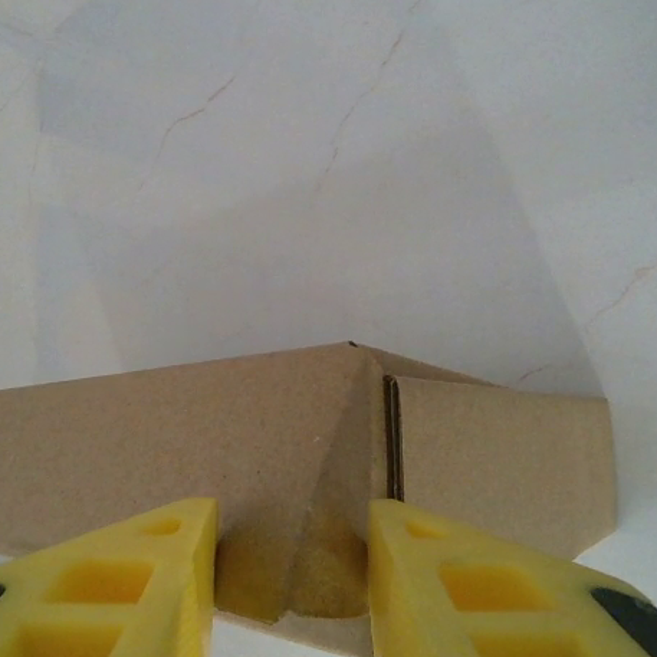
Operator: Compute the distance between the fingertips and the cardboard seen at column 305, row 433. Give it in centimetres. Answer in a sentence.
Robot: The cardboard seen at column 305, row 433 sits 1.9 cm from the gripper's fingertips.
